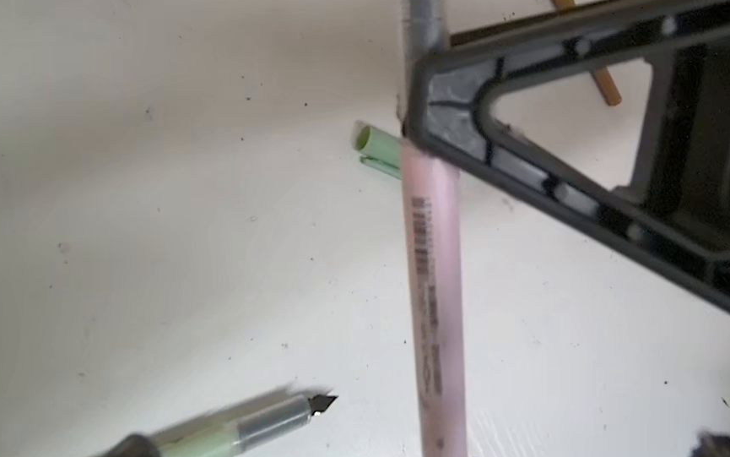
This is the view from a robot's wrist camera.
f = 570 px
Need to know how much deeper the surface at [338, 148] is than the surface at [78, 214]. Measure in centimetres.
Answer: 6.2
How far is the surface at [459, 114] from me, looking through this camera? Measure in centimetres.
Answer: 10.2
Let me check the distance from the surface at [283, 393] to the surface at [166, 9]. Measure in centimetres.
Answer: 15.1
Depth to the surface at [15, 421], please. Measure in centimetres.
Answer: 18.6
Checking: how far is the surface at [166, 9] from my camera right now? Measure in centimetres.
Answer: 23.5
